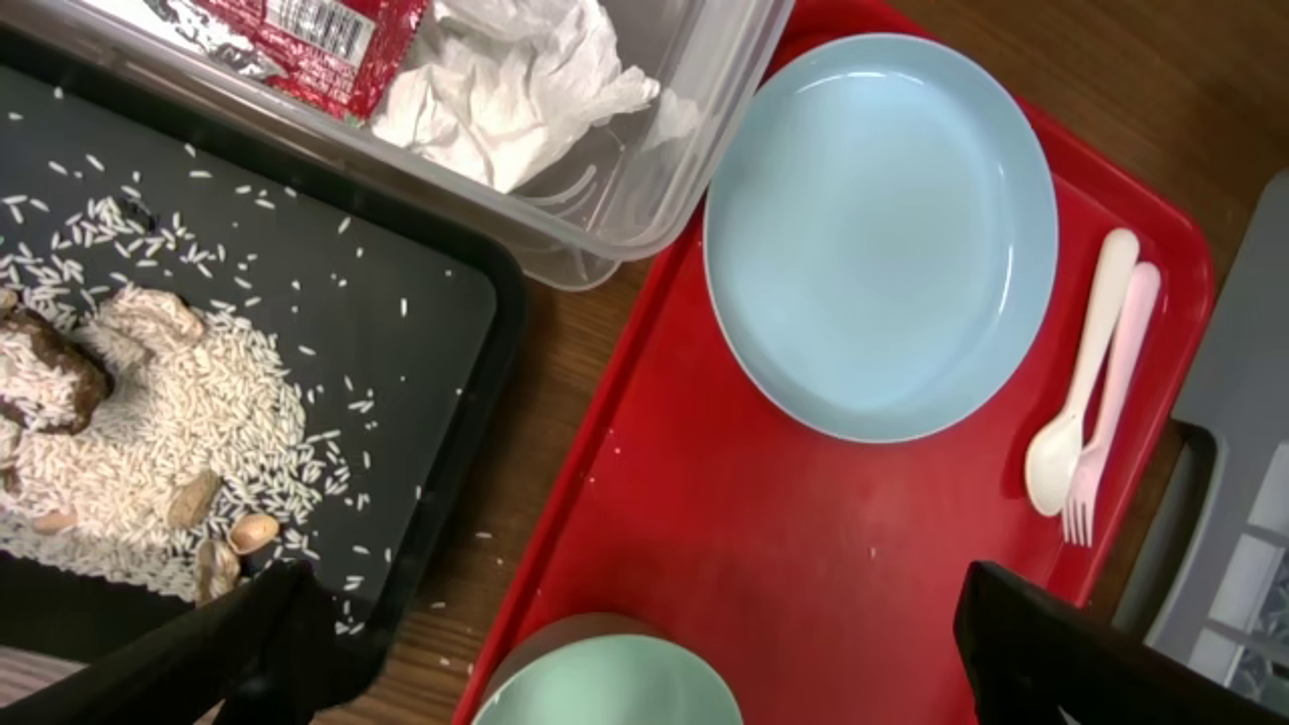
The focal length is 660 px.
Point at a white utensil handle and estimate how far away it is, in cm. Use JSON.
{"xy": [1120, 248], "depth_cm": 34.5}
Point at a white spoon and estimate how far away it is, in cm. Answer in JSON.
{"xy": [1054, 452], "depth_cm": 34.5}
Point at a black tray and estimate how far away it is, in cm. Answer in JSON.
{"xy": [436, 264], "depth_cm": 26.9}
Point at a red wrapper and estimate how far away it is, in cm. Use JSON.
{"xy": [337, 41], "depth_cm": 22.3}
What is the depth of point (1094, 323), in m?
0.345
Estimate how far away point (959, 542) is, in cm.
34.7
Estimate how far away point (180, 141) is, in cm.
24.1
